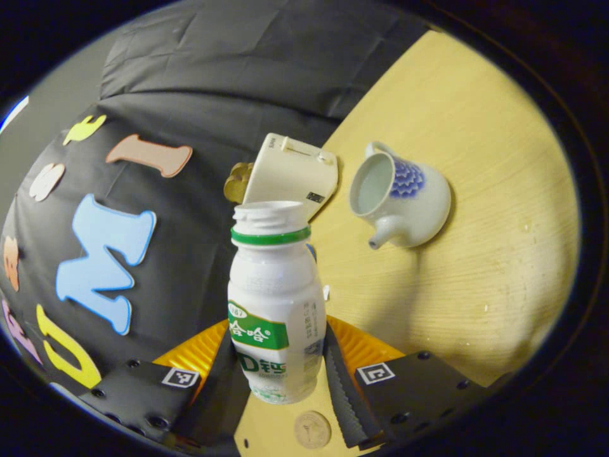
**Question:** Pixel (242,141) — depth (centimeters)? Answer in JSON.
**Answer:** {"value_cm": 59.3}

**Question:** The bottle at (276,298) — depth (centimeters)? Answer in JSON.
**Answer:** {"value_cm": 8.5}

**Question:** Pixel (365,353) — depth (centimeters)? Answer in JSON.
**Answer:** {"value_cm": 8.5}

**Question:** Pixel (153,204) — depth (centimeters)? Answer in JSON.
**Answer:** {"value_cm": 44.7}

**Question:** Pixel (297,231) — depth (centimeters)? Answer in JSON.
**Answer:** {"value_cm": 9.1}

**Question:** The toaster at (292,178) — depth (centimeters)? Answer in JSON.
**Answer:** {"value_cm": 36.1}

